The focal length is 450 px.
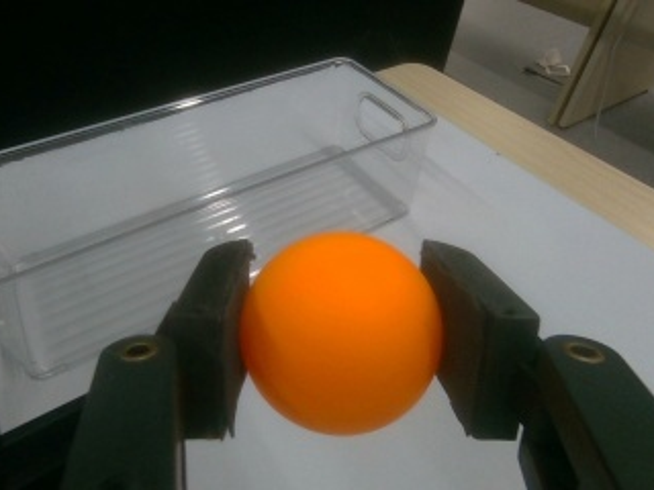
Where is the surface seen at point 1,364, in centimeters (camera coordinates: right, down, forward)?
(-17.2, 6.3, 22.1)

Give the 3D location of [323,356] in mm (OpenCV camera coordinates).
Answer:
(-1, 17, 70)

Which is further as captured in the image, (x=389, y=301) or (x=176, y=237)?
(x=176, y=237)

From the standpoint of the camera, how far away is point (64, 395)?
0.213 meters

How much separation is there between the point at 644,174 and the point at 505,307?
180.3 centimetres

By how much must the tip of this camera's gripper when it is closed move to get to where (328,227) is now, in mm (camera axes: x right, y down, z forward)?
(-1, -17, 164)

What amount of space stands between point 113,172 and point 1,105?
0.943m

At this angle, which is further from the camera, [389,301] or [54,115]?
[54,115]

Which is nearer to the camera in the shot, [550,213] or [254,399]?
[254,399]

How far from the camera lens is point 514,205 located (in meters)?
0.330

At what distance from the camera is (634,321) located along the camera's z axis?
0.871ft

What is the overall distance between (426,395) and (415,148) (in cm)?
13.9

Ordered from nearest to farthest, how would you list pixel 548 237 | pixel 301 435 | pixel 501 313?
pixel 501 313 < pixel 301 435 < pixel 548 237

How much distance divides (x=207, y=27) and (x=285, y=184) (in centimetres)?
106.0

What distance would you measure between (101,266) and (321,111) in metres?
0.206

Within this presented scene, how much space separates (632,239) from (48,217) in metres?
0.382

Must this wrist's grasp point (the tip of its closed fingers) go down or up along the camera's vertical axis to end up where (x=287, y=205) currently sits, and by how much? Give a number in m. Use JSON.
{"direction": "up", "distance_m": 0.028}

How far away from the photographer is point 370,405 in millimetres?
73

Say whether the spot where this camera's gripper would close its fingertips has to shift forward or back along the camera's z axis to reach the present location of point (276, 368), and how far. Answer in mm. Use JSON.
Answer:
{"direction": "back", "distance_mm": 39}

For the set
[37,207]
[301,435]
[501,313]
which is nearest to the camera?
[501,313]

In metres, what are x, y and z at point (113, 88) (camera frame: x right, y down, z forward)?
(-0.531, -0.389, 1.064)

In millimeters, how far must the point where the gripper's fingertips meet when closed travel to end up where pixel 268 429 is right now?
130

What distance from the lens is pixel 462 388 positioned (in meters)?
0.077

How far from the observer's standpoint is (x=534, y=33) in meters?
2.277

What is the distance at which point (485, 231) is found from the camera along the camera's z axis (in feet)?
1.017

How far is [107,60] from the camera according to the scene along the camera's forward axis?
39.74 inches

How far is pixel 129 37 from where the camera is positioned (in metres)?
1.007
